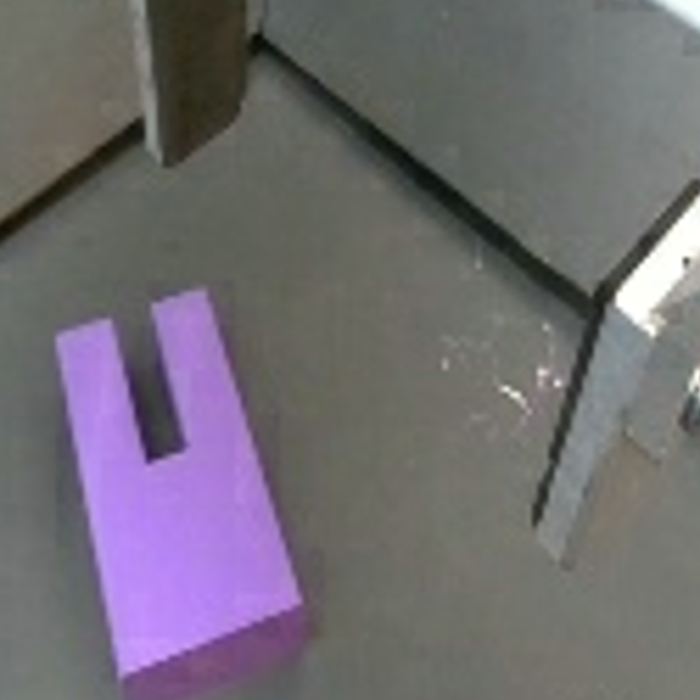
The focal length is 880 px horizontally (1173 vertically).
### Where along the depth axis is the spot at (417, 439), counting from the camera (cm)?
29.4 cm

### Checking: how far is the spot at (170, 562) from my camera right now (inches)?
9.5 in

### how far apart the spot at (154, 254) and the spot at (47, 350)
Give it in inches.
2.0 in

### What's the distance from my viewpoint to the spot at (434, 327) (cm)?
32.1 cm

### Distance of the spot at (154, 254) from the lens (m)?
0.335 m

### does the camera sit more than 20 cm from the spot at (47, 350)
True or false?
true

